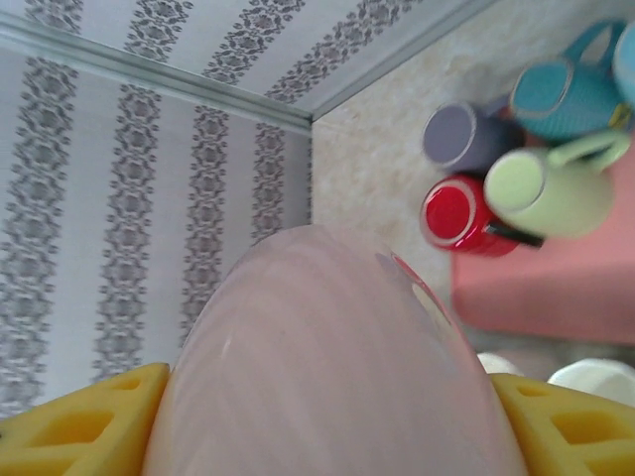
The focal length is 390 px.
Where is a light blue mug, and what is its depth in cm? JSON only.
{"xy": [566, 98], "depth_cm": 31.6}
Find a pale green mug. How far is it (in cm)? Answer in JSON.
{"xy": [548, 192], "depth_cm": 32.4}
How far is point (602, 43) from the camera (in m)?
0.388
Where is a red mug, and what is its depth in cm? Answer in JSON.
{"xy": [457, 222], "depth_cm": 41.1}
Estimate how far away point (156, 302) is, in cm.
68.4
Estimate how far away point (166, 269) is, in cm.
70.1
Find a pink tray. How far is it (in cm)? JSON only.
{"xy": [570, 290], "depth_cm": 39.2}
